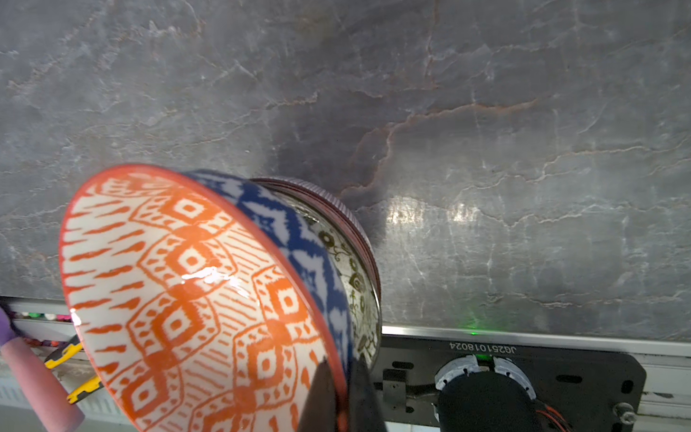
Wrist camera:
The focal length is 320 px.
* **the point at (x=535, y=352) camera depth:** 9.0 inches
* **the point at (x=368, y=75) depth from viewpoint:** 7.2 inches
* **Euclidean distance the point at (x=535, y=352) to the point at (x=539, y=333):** 0.6 inches
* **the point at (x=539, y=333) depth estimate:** 8.8 inches
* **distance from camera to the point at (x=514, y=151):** 7.3 inches
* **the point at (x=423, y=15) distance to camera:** 6.6 inches
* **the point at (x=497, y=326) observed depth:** 9.0 inches
